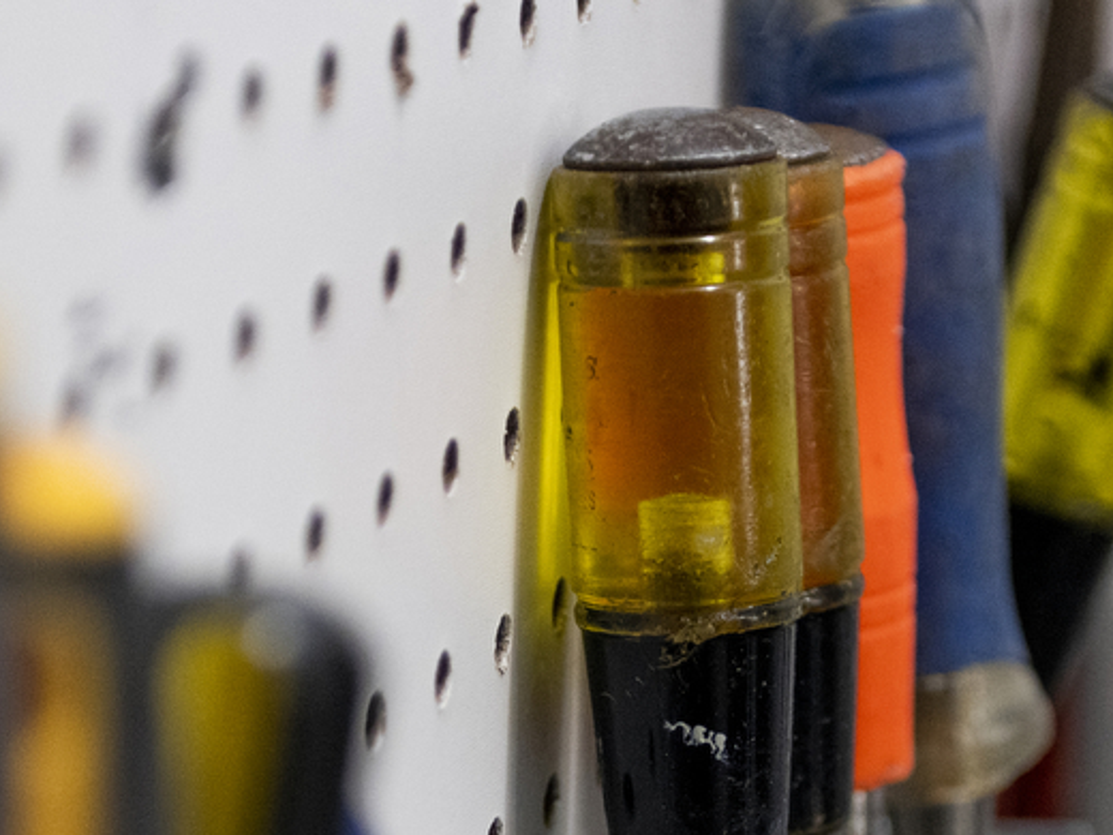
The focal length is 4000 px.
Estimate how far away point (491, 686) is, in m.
0.560
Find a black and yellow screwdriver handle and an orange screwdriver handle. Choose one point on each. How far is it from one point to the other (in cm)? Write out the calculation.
Black and yellow screwdriver handle: at (1109, 328), depth ~ 61.3 cm
Orange screwdriver handle: at (882, 472), depth ~ 55.8 cm
Difference across the image ~ 5.2 cm
Depth difference = 61.3 - 55.8 = 5.5 cm
Distance = sqrt(difference across the image**2 + depth difference**2) = sqrt(5.2**2 + 5.5**2) = 7.6 cm
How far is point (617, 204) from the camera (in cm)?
50.8
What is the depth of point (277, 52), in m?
0.507
